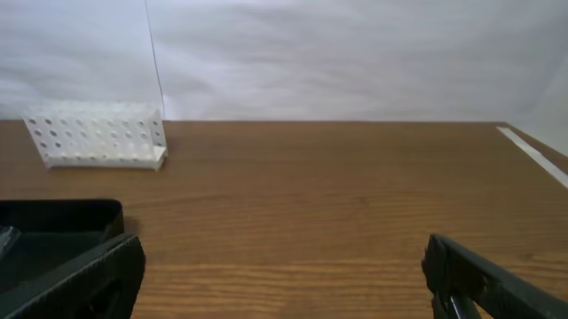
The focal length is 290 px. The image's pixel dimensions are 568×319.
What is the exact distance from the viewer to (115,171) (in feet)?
1.486

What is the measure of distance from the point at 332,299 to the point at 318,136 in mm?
361

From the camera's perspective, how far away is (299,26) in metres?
0.542

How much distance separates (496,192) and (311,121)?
1.181ft

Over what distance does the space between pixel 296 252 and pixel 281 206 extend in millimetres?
81

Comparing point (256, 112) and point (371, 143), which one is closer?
point (371, 143)

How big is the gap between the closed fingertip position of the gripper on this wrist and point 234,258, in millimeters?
239

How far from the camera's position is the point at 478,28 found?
0.560 meters

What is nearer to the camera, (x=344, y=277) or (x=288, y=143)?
(x=344, y=277)

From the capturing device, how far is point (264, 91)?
606mm

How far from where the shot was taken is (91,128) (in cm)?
42.7

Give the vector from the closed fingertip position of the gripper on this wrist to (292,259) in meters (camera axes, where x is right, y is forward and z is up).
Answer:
(0.009, 0.222, -0.078)

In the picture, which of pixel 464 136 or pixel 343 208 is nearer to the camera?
pixel 343 208

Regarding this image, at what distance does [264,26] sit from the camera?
1.770ft

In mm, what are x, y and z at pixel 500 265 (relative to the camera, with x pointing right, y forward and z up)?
(242, 321, -115)

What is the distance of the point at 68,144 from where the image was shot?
17.27 inches

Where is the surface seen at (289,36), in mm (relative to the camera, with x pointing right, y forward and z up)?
(11, 552, 241)

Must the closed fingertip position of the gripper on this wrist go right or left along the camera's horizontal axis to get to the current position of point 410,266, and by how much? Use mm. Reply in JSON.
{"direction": "right", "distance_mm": 138}

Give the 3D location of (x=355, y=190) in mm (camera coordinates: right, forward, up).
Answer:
(106, 432, -42)

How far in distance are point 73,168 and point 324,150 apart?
417 millimetres

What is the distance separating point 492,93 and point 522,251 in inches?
16.92

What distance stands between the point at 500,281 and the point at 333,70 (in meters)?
0.570

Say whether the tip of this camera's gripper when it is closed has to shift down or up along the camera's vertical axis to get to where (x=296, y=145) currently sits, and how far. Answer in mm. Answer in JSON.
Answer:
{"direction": "up", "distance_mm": 61}

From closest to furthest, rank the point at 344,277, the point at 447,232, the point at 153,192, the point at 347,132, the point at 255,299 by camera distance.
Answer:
the point at 255,299 < the point at 344,277 < the point at 447,232 < the point at 153,192 < the point at 347,132

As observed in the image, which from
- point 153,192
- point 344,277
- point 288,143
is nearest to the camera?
point 344,277

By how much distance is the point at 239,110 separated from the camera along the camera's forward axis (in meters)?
0.623

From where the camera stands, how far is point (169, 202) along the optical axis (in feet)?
1.288
